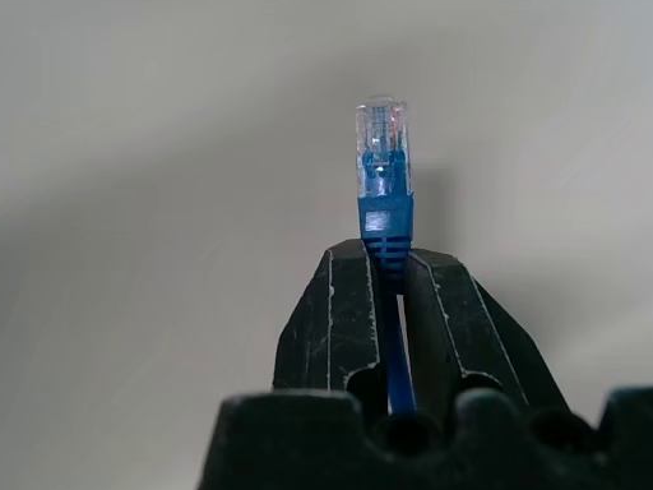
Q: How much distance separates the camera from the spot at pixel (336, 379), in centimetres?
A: 6.1
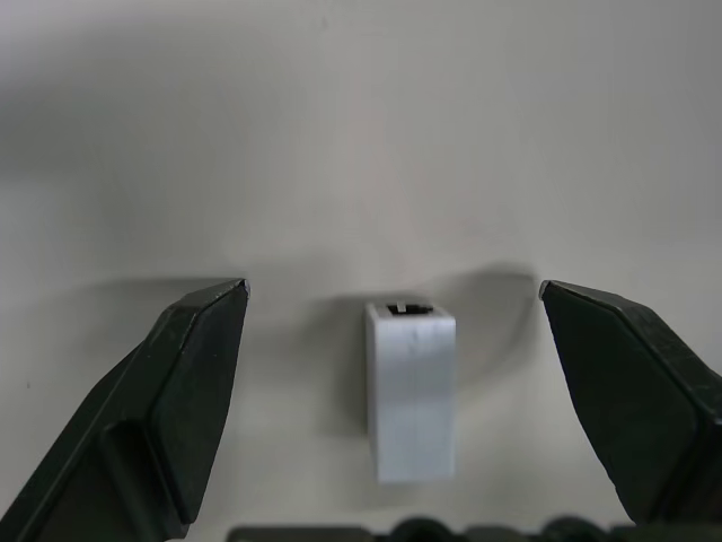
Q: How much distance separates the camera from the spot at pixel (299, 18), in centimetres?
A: 9.4
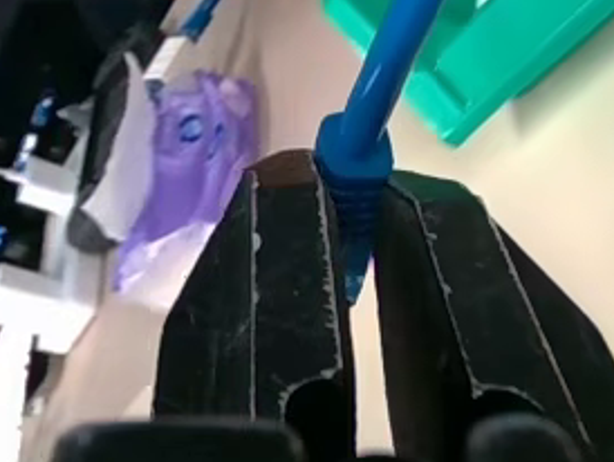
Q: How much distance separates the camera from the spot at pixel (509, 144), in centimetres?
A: 29.5
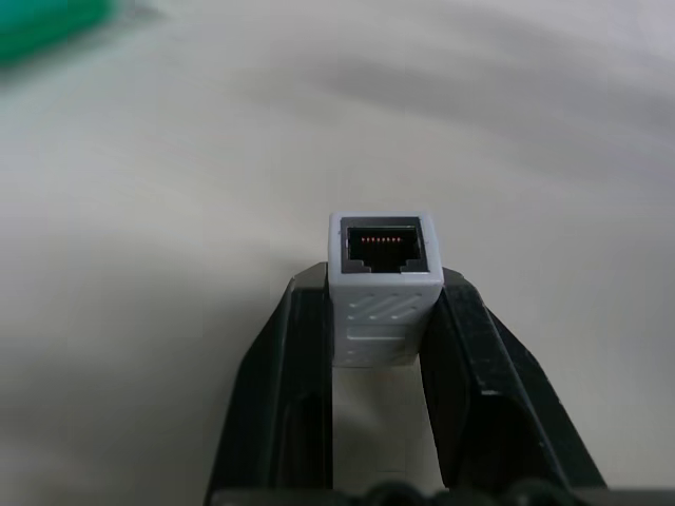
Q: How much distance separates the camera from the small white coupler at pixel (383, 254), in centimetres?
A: 8.3
